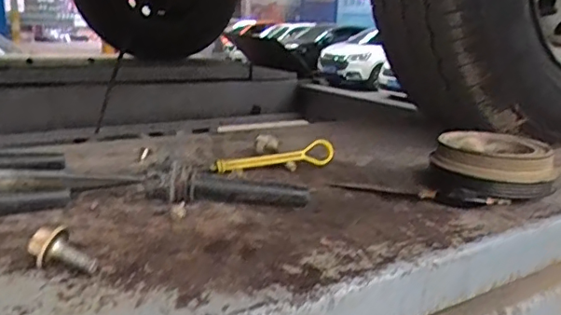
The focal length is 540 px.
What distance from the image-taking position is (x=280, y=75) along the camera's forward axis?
2.293m

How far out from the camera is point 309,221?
1.545ft

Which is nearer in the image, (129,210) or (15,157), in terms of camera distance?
(129,210)

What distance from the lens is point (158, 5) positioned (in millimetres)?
2096

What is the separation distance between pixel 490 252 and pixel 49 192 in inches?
14.81

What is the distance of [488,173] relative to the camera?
522 millimetres

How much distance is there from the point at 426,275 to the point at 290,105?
2.047 meters

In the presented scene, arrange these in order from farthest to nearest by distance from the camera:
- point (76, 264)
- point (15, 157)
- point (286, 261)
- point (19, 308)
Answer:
point (15, 157)
point (286, 261)
point (76, 264)
point (19, 308)

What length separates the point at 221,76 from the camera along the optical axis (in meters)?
2.513

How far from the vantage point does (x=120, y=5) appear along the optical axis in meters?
2.046

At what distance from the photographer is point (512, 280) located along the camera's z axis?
18.58 inches

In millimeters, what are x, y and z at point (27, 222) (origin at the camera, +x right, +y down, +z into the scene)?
(-206, 53, 437)

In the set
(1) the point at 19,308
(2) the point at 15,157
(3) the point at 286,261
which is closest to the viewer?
(1) the point at 19,308

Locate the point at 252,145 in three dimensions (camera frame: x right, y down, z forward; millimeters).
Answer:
(-37, -15, 698)

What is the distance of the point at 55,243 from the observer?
35.8cm

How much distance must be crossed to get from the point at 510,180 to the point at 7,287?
43.6 cm

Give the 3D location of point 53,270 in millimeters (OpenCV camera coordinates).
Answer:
(-152, 76, 358)

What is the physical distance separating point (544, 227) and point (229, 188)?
29.0 cm

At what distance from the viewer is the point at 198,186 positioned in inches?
19.15

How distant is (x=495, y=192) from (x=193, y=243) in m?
0.291

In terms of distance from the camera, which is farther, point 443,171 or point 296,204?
point 443,171

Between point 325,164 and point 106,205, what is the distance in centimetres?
25.5

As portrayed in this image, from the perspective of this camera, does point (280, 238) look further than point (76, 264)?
Yes
